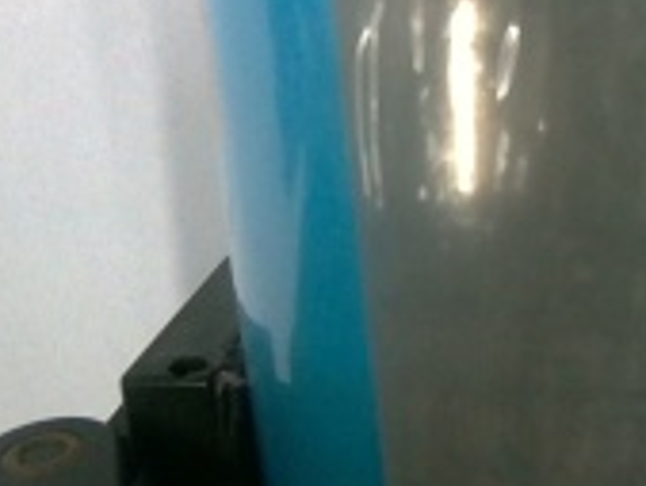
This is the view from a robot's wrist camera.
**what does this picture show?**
a blurry close-up of a shiny grey surface edged by a glossy blue band, with black blocky parts at the bottom left against a pale background.

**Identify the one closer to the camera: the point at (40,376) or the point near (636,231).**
The point near (636,231)

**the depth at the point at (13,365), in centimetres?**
Approximately 11.3cm

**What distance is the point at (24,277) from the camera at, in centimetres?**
Approximately 10.9cm

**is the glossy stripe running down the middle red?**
no, it's blue

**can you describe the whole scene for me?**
a shiny grey surface with bright reflections fills the right side, with a glossy blue band running down along its left edge. at the bottom left there's a black block with a hole in its top and a dark rounded part next to it. the background on the left is plain and whitish, and the photo is a bit blurry.

